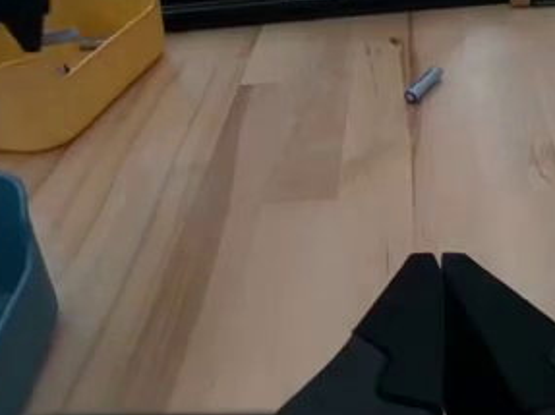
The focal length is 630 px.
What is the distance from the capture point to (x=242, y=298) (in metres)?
0.336

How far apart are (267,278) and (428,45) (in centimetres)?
27.5

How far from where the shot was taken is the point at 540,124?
0.395 metres

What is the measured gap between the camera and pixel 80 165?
467mm

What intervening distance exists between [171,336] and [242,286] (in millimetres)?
43

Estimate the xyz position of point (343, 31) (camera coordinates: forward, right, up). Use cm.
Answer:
(55.9, 6.0, 16.0)

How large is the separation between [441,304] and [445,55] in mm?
446

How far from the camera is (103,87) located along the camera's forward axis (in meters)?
0.506

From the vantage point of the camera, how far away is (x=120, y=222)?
0.408m

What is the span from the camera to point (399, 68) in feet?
1.599

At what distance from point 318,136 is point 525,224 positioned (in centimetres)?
16.2

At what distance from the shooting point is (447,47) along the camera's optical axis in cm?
50.1

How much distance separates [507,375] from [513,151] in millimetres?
345

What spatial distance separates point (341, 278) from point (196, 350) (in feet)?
0.262

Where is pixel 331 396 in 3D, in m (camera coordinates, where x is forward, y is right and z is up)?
(0.061, 0.005, -0.018)

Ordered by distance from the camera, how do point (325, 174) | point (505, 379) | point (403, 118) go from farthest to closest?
point (403, 118), point (325, 174), point (505, 379)

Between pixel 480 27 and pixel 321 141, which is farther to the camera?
pixel 480 27

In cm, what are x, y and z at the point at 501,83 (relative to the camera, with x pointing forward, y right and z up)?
(44.1, 16.6, 9.2)

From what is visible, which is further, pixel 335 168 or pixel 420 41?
pixel 420 41

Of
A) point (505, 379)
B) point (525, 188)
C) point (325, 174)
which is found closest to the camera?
point (505, 379)

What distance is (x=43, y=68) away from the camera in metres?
0.444

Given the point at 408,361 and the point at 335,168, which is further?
the point at 335,168

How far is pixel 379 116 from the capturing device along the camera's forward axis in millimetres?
441
